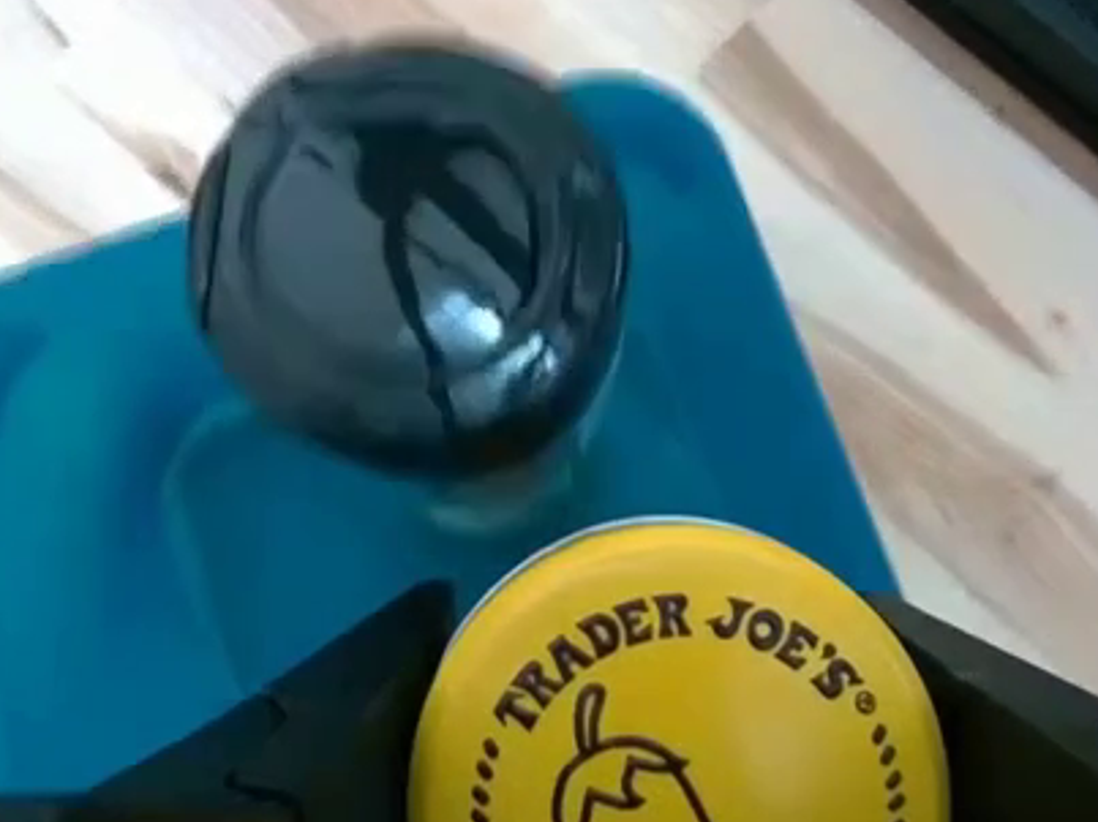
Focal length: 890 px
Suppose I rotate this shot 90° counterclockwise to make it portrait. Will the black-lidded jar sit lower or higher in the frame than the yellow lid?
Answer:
Lower
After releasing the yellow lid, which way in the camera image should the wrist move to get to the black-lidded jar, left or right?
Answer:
Left
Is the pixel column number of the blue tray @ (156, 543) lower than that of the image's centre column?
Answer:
Yes
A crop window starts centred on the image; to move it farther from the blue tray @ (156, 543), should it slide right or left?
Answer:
Right
